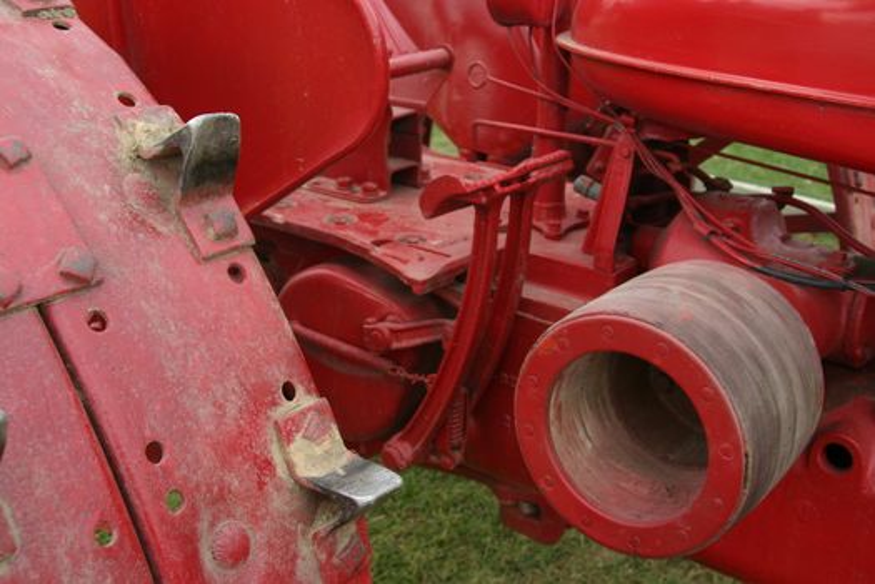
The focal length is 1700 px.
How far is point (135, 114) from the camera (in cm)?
148.2
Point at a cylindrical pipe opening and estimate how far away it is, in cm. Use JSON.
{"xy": [629, 438], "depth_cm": 177.4}
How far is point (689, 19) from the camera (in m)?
1.630
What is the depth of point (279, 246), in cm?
218.9
